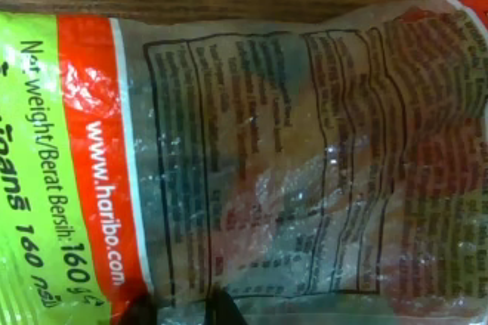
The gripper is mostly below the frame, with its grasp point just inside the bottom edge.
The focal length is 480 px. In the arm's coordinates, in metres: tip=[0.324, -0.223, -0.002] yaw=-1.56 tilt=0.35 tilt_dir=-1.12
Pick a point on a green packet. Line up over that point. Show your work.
Green packet: at (376, 167)
Where the gripper would land: (176, 318)
Offset right in the image ≈ 0.034 m
Offset up in the image ≈ 0.033 m
Image right, in the arm's axes = (cos(yaw), sin(yaw)) = (cos(-1.56), sin(-1.56)) = (0.011, -1.000)
Image up, in the arm's axes = (-sin(yaw), cos(yaw)) = (1.000, 0.011)
Move = offset right · image right + offset up · image up = 0.034 · (0.011, -1.000) + 0.033 · (1.000, 0.011) = (0.033, -0.034) m
Target = tip + move = (0.324, -0.223) + (0.033, -0.034) = (0.357, -0.257) m
Distance to move = √(0.033² + (-0.034)²) = 0.047 m
Lined up before moving (within 0.02 m)? 0.047 ≥ 0.02, so no
